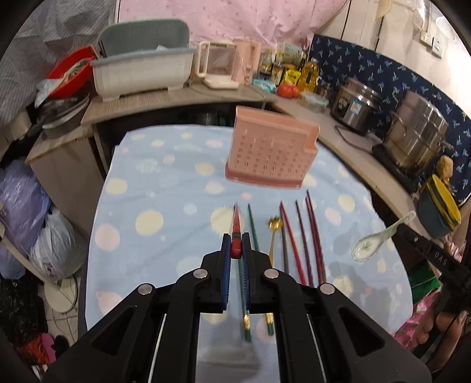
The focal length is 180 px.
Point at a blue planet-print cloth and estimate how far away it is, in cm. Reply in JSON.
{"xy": [167, 200], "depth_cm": 32.4}
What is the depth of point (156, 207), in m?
0.31
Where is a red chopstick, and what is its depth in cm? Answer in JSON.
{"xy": [285, 216], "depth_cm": 34.7}
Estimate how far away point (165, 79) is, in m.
0.55
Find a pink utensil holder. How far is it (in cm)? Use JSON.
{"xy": [273, 149], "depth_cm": 33.8}
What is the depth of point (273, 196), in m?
0.38
